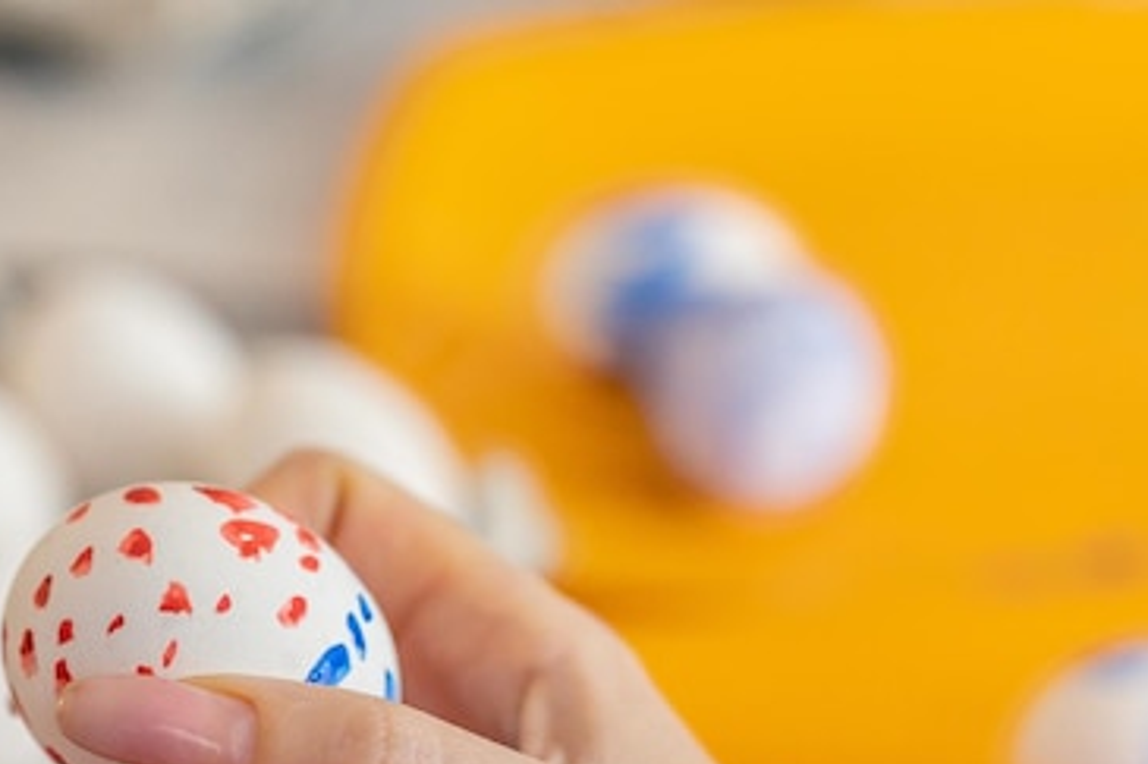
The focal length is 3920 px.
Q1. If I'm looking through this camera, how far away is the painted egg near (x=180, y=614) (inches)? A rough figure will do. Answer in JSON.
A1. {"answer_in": 18}

